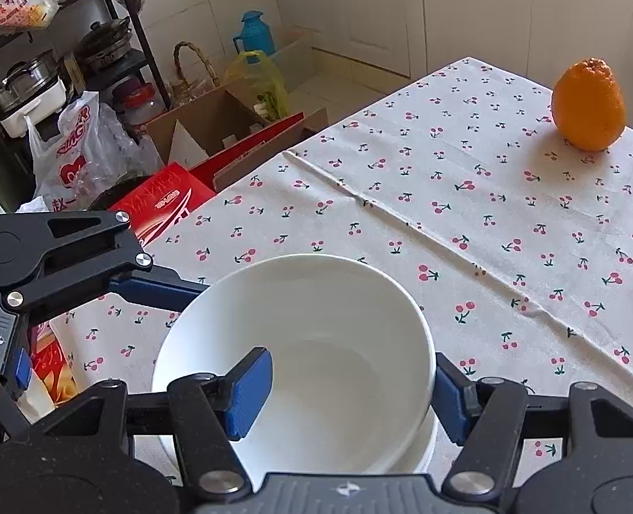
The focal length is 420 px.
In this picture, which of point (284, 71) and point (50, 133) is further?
point (284, 71)

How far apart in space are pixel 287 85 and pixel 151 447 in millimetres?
1643

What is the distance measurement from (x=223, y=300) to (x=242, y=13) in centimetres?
185.3

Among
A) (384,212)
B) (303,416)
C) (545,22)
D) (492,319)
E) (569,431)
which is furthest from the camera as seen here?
(545,22)

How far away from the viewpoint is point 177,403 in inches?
3.34

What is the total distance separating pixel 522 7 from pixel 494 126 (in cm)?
77.3

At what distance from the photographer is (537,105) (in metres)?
0.420

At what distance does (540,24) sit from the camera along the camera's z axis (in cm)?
86.6

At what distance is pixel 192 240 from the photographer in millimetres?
375

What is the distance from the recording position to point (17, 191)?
1160 millimetres

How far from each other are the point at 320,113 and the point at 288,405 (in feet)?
2.604

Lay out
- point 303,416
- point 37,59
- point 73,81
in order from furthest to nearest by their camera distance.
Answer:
1. point 73,81
2. point 37,59
3. point 303,416

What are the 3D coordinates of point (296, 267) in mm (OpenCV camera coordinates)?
(-8, 4, 168)

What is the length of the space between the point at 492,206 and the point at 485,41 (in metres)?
0.978

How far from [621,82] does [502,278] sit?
89.2 centimetres

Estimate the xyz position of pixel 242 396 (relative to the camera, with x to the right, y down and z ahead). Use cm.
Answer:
(-2.0, 3.6, 10.6)

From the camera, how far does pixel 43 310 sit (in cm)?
15.2

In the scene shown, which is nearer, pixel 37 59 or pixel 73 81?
pixel 37 59

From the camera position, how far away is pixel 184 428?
0.243 feet

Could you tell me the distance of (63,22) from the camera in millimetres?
1195

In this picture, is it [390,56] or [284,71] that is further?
[284,71]

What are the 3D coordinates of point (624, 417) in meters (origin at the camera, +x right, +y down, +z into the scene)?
(0.065, 0.035, 0.068)

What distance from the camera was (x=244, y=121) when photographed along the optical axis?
113.7 cm
